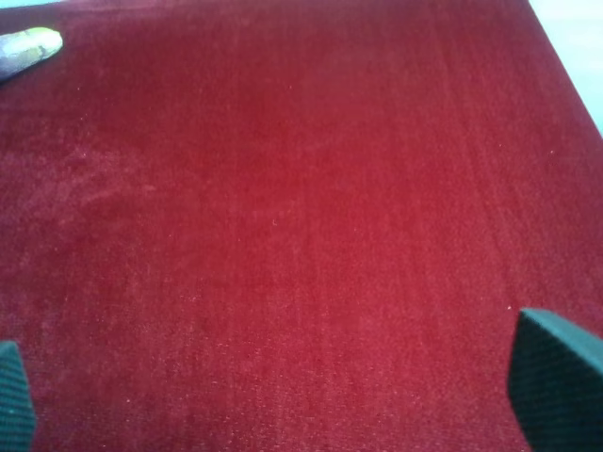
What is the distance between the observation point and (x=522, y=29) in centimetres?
56.7

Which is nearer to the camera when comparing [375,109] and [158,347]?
[158,347]

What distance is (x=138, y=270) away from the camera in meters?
0.418

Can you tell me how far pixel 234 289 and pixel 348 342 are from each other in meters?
0.089

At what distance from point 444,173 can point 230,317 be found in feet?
0.679

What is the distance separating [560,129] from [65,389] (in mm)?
430

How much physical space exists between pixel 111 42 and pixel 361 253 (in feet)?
1.089

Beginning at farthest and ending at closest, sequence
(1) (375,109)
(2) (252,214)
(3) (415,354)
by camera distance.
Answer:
1. (1) (375,109)
2. (2) (252,214)
3. (3) (415,354)

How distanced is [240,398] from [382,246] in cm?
15.0

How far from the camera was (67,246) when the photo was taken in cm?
43.0

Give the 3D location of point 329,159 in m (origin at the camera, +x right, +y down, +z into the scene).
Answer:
(0.018, -0.065, 0.476)

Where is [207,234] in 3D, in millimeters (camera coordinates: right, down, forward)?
(-75, -2, 434)

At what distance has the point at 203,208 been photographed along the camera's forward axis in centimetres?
44.9

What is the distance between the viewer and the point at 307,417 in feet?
1.171

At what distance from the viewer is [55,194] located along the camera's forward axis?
0.457 m

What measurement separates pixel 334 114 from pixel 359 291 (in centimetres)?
17.6

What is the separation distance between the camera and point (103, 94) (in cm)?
52.0

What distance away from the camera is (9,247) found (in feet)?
1.410

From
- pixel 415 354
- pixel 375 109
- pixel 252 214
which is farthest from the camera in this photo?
pixel 375 109

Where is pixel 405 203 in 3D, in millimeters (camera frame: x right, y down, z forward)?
(77, -26, 449)

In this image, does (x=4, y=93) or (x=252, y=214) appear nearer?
(x=252, y=214)

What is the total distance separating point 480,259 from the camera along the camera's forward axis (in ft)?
1.380

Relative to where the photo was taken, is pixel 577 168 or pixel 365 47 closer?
pixel 577 168
